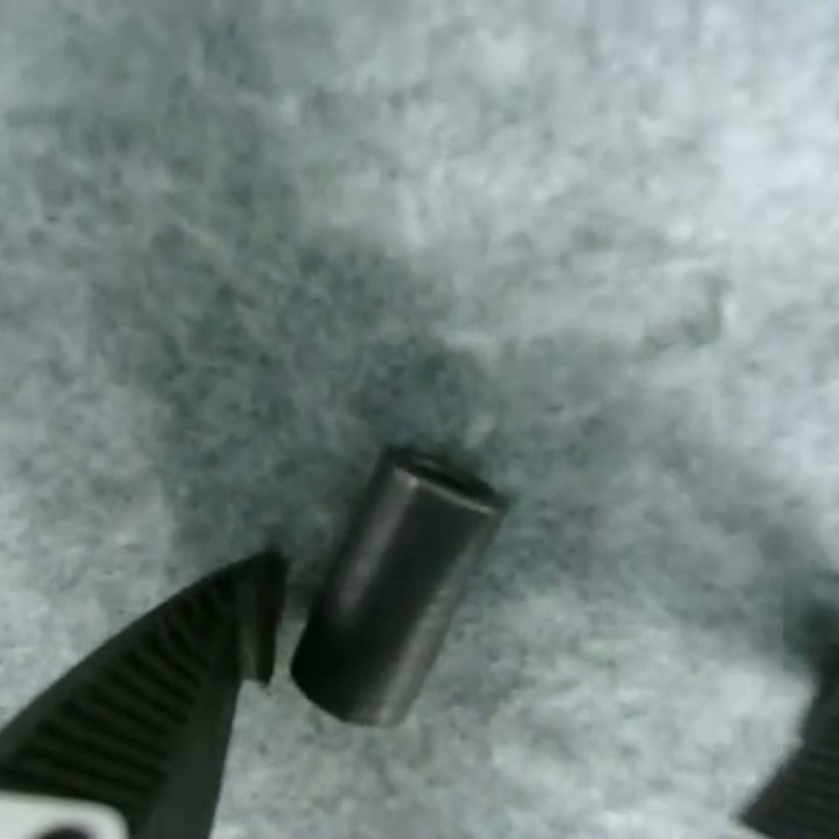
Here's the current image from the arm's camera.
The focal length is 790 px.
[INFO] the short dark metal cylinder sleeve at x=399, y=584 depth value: 10.3 cm
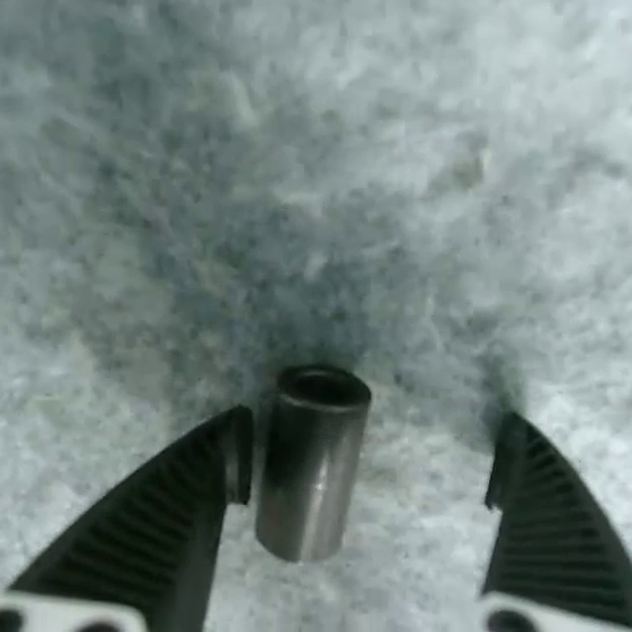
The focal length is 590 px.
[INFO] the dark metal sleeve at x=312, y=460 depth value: 11.3 cm
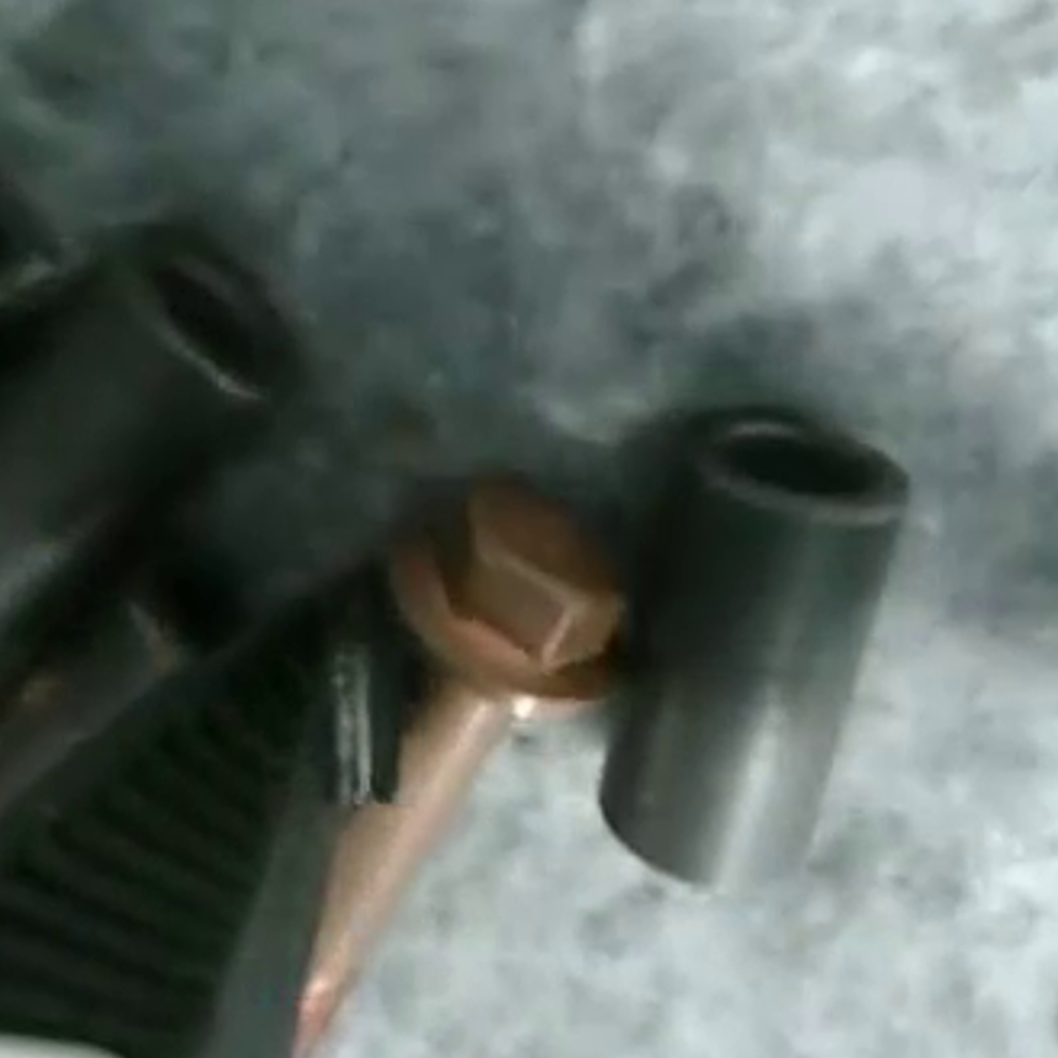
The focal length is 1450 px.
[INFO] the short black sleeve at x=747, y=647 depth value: 10.5 cm
